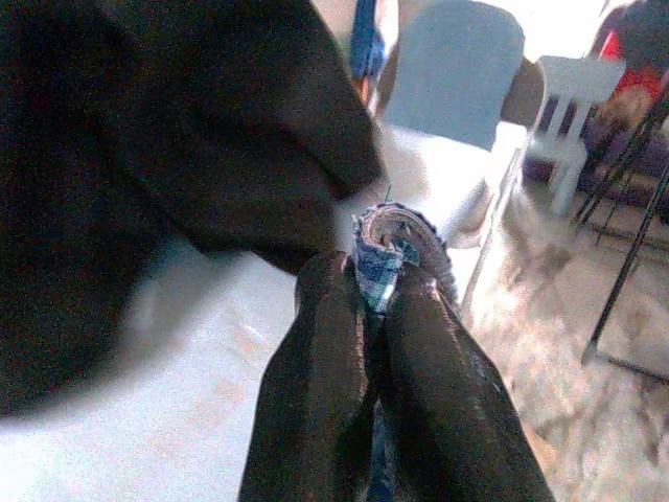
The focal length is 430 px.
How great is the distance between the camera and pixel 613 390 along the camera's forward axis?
1.041 m

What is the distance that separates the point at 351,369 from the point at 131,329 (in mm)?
160

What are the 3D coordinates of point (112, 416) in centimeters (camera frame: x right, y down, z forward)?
(-8.3, 6.1, 15.6)

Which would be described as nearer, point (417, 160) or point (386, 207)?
point (386, 207)

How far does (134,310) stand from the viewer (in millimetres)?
196

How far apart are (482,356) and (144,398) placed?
0.143 meters

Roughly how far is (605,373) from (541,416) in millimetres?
261

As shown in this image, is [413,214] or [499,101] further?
[499,101]

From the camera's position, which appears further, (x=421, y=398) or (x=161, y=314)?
(x=161, y=314)

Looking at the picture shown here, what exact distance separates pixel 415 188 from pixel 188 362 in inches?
7.79

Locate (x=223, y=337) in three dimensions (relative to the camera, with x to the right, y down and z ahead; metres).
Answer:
(-0.052, 0.039, 0.194)

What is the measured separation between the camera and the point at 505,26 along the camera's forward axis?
2.928 feet

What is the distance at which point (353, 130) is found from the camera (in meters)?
0.241

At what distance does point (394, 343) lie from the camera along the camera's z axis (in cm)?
6.7

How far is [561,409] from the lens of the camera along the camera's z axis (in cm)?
97.6

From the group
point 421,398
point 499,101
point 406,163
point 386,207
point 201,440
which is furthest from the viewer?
point 499,101

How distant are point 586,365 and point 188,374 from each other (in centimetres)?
117.9

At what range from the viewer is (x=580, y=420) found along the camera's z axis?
0.957m

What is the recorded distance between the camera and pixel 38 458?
5.56 inches

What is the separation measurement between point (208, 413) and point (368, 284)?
0.115m

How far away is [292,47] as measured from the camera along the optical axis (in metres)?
0.217

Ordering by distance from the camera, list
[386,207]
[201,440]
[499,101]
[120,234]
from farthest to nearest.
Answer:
1. [499,101]
2. [120,234]
3. [201,440]
4. [386,207]

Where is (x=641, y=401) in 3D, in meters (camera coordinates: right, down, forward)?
(0.730, 0.360, 1.026)
